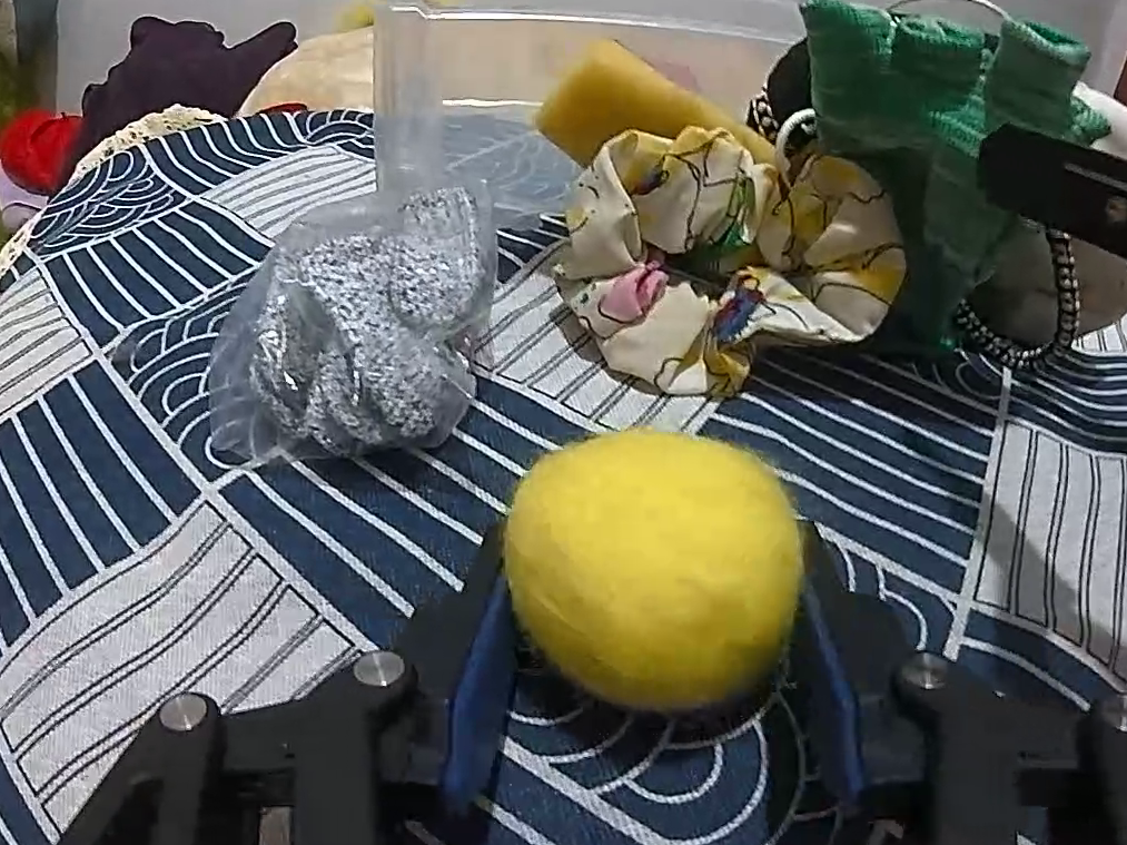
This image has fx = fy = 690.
Query: From this photo, how wide is the yellow felt ball?
Options: 4 cm | 9 cm
Result: 4 cm
Query: Estimate depth: the tabletop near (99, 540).
Options: 6 cm | 11 cm
Result: 11 cm
Query: Estimate the camera's range to the yellow felt ball.
Options: 2 cm | 5 cm | 3 cm | 8 cm
Result: 8 cm
